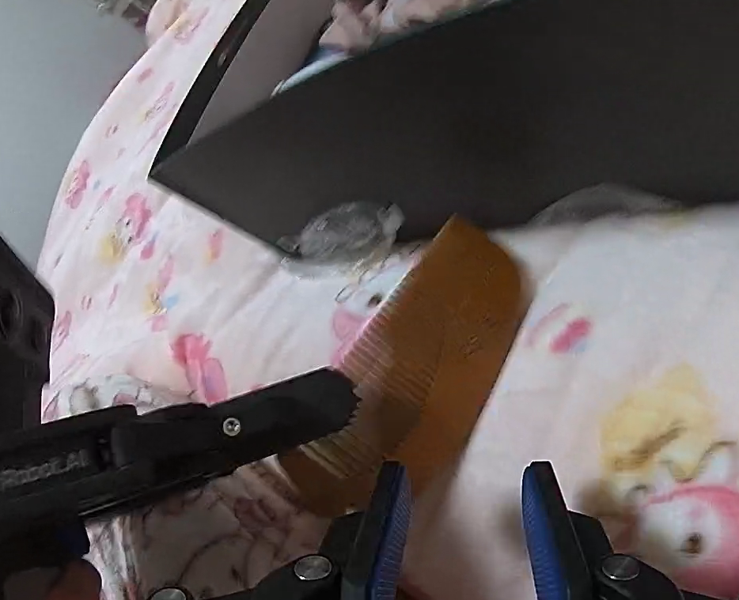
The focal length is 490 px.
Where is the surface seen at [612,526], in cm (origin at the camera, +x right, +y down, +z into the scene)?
(6.8, 6.5, 11.7)

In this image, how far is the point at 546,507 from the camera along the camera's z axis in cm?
9.3

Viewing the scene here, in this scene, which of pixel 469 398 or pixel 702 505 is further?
pixel 469 398

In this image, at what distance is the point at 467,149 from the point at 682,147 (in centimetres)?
7.7

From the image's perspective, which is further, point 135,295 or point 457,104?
point 135,295

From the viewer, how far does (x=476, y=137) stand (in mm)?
165

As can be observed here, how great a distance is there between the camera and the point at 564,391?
0.487 feet

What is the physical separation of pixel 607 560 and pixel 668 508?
5.4 centimetres

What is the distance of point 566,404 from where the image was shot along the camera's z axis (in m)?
0.15

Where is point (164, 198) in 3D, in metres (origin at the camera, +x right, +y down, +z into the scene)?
(-0.236, -0.117, 0.515)

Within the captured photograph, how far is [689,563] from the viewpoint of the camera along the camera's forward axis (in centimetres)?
9.5

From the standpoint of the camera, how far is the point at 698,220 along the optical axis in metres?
0.15

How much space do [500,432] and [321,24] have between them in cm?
32.9

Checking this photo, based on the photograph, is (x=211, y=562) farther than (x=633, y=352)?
Yes

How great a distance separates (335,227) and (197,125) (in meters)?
0.11

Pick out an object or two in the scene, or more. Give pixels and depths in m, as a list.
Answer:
- comb [428, 362]: 0.164 m

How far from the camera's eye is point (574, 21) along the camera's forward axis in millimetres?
109

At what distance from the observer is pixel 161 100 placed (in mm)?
705
